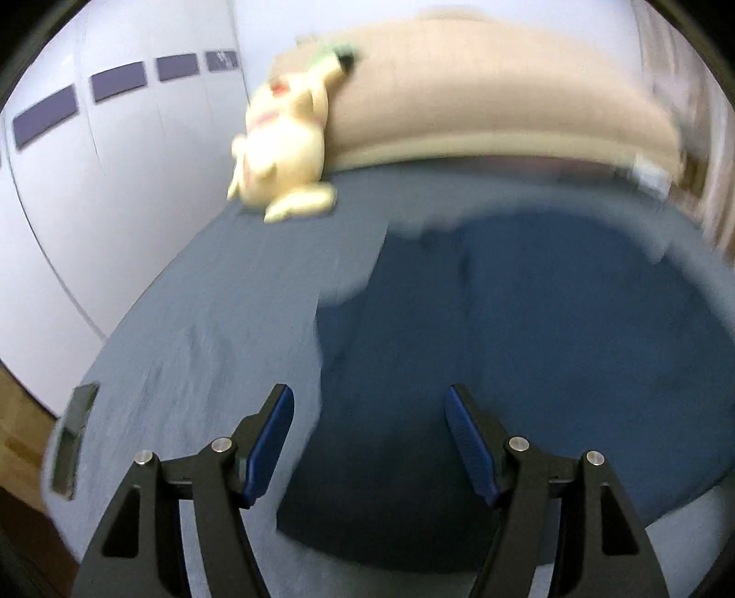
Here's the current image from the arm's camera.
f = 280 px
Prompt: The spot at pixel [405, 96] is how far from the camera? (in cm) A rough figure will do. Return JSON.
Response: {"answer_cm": 46}

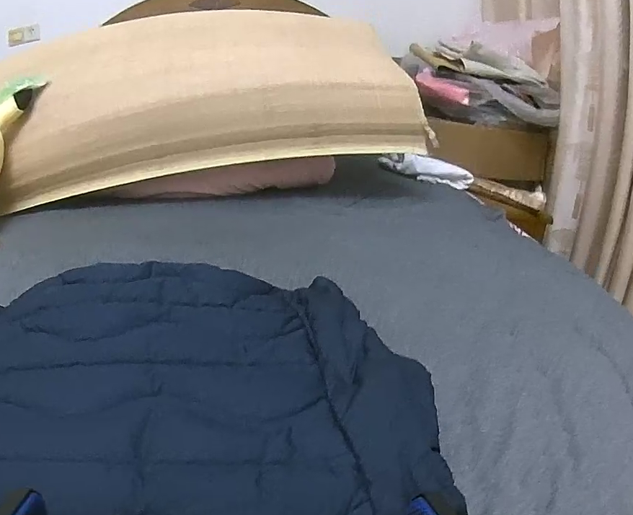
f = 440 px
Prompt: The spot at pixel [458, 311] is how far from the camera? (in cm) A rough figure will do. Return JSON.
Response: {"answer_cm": 55}

